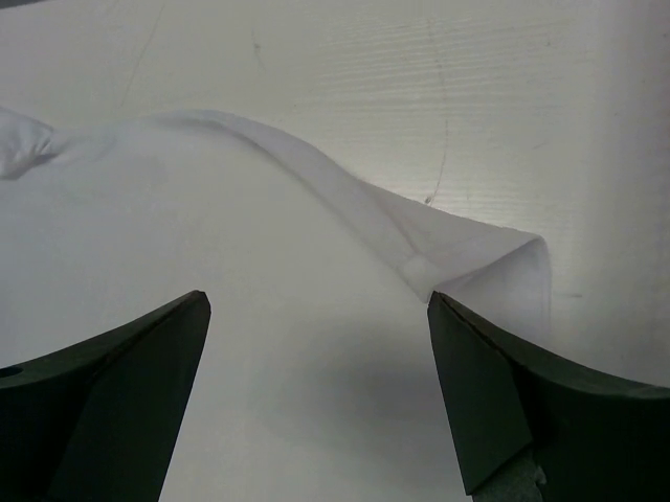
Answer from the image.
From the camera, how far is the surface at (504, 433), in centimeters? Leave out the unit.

8.6

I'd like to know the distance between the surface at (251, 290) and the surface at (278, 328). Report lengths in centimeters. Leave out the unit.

3.3

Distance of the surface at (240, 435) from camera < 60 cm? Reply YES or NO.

YES

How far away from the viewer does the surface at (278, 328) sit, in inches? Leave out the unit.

10.7

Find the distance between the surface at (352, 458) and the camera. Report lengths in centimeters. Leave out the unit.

25.3

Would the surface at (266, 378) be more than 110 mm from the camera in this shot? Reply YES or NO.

YES

